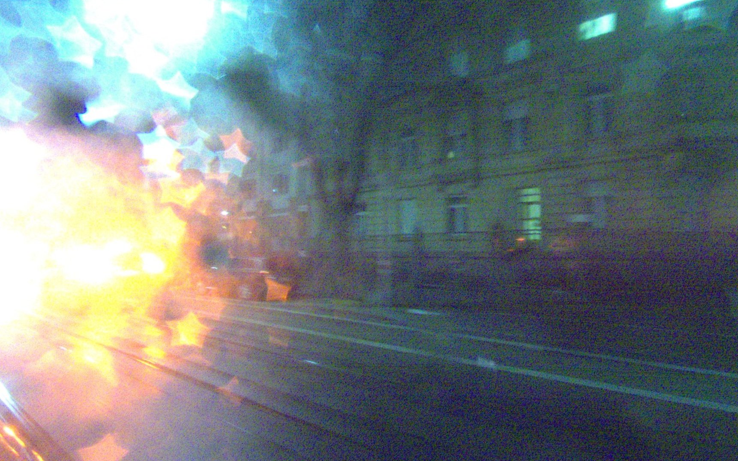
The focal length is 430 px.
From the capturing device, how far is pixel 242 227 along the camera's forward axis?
109ft

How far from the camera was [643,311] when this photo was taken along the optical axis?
9.60 m

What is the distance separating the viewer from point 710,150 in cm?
1533

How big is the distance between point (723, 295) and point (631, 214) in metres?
4.97

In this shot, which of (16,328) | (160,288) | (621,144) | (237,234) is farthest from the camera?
(237,234)

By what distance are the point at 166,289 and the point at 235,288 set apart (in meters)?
3.43

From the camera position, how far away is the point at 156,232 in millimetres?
48239

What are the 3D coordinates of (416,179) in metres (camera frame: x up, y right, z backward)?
(2.63, 2.50, -22.83)

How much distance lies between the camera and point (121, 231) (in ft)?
160

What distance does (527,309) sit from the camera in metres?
10.5

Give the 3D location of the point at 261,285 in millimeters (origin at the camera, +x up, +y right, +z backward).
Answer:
(-1706, -3407, -13403)

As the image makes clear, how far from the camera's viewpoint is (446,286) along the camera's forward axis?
14.6 metres

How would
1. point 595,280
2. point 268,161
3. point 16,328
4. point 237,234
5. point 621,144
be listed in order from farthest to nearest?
point 237,234, point 268,161, point 621,144, point 595,280, point 16,328

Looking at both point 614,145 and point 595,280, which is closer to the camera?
point 595,280

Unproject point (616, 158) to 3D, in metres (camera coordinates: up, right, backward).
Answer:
(2.66, 9.41, -16.42)

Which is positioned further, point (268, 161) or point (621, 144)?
point (268, 161)

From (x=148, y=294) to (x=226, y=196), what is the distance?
24732 mm

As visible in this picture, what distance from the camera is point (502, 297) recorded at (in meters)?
12.7

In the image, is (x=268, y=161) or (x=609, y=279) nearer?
(x=609, y=279)

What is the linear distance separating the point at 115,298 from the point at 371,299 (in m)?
6.52

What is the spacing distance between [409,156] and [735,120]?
15.2 meters

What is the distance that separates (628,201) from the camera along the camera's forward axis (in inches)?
636

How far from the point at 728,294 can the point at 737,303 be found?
2074 mm
